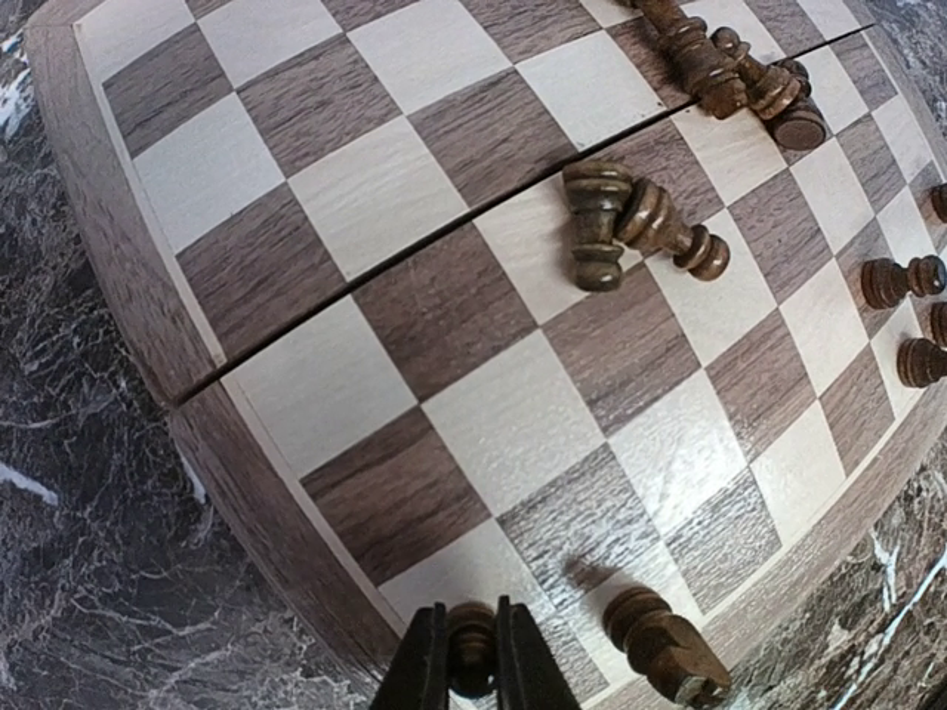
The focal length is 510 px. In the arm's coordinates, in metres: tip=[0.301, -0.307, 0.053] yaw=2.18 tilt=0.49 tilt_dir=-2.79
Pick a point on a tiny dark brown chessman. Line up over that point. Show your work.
Tiny dark brown chessman: at (662, 644)
Where the gripper would land: (464, 600)
Offset right in the picture ≈ 0.038 m
Offset up in the picture ≈ -0.006 m
Picture right, in the arm's axes = (cos(yaw), sin(yaw)) = (cos(2.18), sin(2.18)) = (-0.572, 0.820)
Picture up, in the arm's axes = (-sin(yaw), cos(yaw)) = (-0.820, -0.572)
Move = offset right × picture right + offset up × picture up = 0.038 × (-0.572, 0.820) + (-0.006) × (-0.820, -0.572) = (-0.017, 0.035) m
Goal = tip + move = (0.301, -0.307) + (-0.017, 0.035) = (0.284, -0.272) m
Length of the move = √((-0.017)² + 0.035²) = 0.039 m
Already lined up (within 0.02 m)? 0.039 ≥ 0.02, so no
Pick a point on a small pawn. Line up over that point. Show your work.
Small pawn: at (653, 225)
Where the gripper would land: (464, 600)
Offset right in the picture ≈ 0.039 m
Offset up in the picture ≈ 0.080 m
Picture right, in the arm's axes = (cos(yaw), sin(yaw)) = (cos(2.18), sin(2.18)) = (-0.572, 0.820)
Picture up, in the arm's axes = (-sin(yaw), cos(yaw)) = (-0.820, -0.572)
Move = offset right × picture right + offset up × picture up = 0.039 × (-0.572, 0.820) + 0.080 × (-0.820, -0.572) = (-0.088, -0.014) m
Goal = tip + move = (0.301, -0.307) + (-0.088, -0.014) = (0.213, -0.321) m
Length of the move = √((-0.088)² + (-0.014)²) = 0.089 m
Already lined up (within 0.02 m)? 0.089 ≥ 0.02, so no
